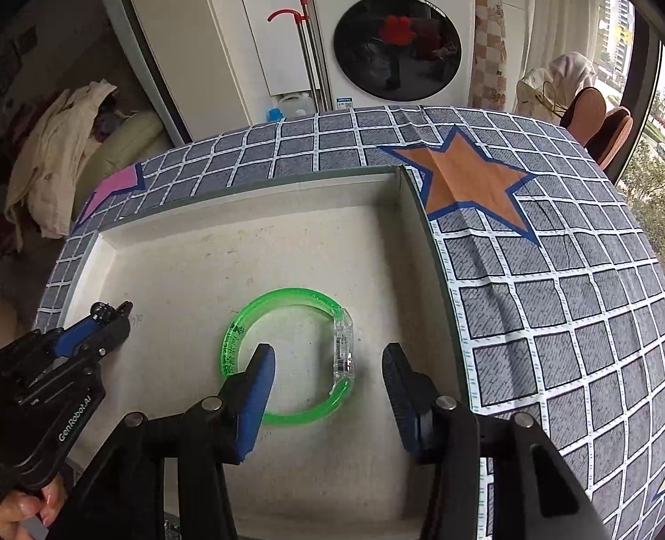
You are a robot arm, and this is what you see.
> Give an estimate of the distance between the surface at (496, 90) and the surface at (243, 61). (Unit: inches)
About 40.8 in apart.
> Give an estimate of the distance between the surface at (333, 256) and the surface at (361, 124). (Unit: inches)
About 7.1 in apart.
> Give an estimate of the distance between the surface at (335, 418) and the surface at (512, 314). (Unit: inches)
About 4.7 in apart.
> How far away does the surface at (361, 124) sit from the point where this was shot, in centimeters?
Close to 27.2 cm.
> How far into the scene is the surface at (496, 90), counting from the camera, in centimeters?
It's 85.7 cm away.
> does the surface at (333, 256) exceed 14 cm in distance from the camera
Yep
